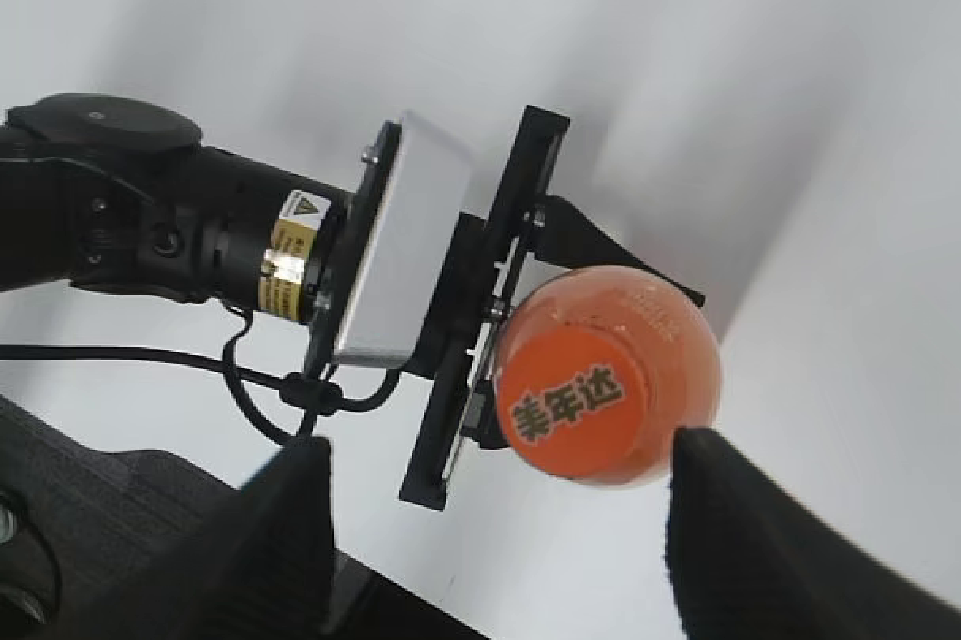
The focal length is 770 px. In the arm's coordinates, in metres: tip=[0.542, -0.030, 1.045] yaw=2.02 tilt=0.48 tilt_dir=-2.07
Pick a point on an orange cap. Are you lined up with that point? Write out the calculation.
Orange cap: pixel (572, 390)
Spot straight below the gripper: (549, 450)
Gap right in the image ~ 0.005 m
Gap up in the image ~ 0.012 m
Image right, in the arm's axes = (cos(yaw), sin(yaw)) = (cos(2.02), sin(2.02)) = (-0.434, 0.901)
Image up, in the arm's axes = (-sin(yaw), cos(yaw)) = (-0.901, -0.434)
Move = gap right * image right + gap up * image up = 0.005 * (-0.434, 0.901) + 0.012 * (-0.901, -0.434) = (-0.013, -0.001) m
Goal = tip + move = (0.542, -0.030) + (-0.013, -0.001) = (0.529, -0.031) m
Distance to move = sqrt((-0.013)**2 + (-0.001)**2) = 0.013 m
Lined up (within 0.02 m)? 0.013 < 0.02, so yes
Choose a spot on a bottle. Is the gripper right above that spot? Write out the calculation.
Bottle: pixel (607, 365)
Spot straight below the gripper: (549, 450)
Gap right in the image ~ 0.012 m
Gap up in the image ~ 0.018 m
Image right, in the arm's axes = (cos(yaw), sin(yaw)) = (cos(2.02), sin(2.02)) = (-0.434, 0.901)
Image up, in the arm's axes = (-sin(yaw), cos(yaw)) = (-0.901, -0.434)
Move = gap right * image right + gap up * image up = 0.012 * (-0.434, 0.901) + 0.018 * (-0.901, -0.434) = (-0.021, 0.003) m
Goal = tip + move = (0.542, -0.030) + (-0.021, 0.003) = (0.521, -0.027) m
Distance to move = sqrt((-0.021)**2 + 0.003**2) = 0.021 m
Lined up (within 0.02 m)? 0.021 >= 0.02, so no
